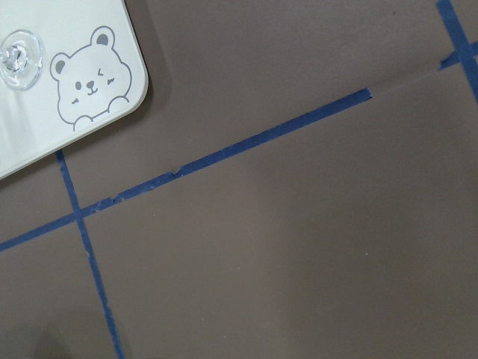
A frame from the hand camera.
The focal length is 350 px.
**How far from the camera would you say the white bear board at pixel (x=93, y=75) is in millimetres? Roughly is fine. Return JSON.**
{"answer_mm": 374}

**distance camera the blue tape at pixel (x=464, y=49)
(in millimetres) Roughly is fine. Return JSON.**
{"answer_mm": 263}

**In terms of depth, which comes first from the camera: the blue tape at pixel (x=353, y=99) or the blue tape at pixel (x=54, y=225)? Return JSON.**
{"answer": "blue tape at pixel (x=353, y=99)"}

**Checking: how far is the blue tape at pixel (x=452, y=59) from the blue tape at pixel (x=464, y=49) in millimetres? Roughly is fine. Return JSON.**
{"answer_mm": 10}

